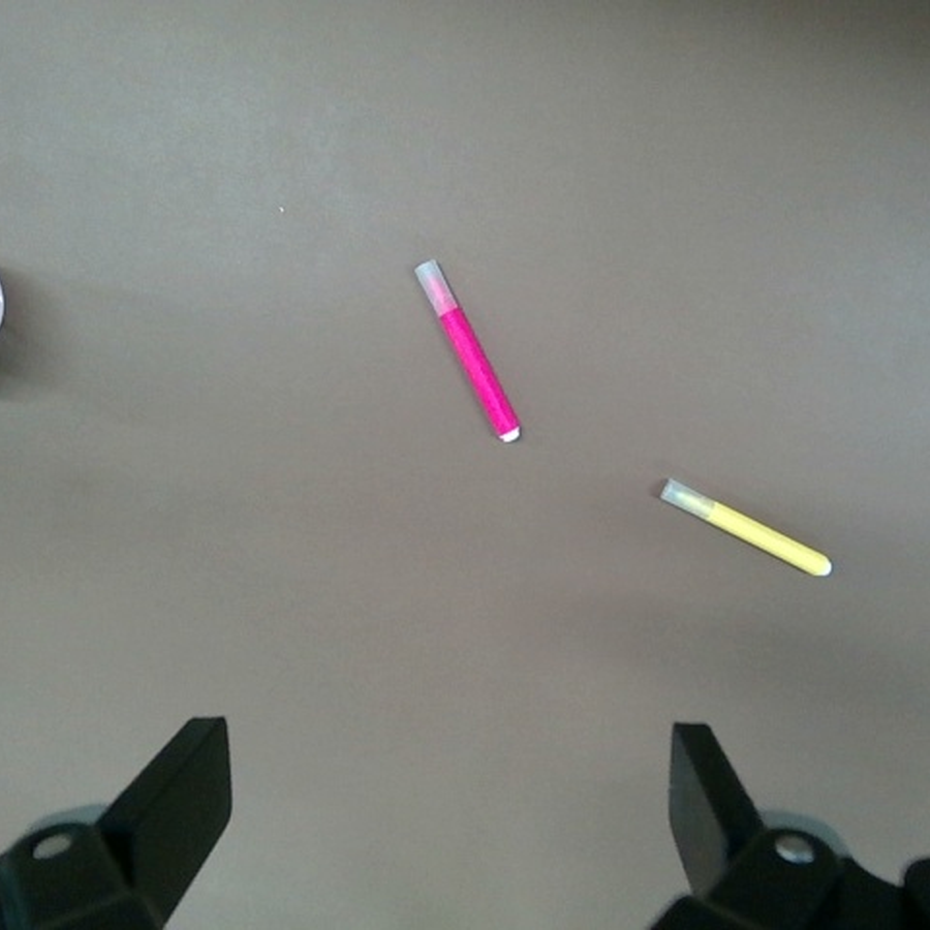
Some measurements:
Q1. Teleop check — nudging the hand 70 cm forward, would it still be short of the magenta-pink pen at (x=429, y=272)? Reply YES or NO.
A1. NO.

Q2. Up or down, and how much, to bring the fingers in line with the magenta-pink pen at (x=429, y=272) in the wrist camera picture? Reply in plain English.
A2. A correction of 15.1 cm up.

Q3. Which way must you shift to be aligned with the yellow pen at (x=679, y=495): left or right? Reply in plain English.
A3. Right, as far as I can tell.

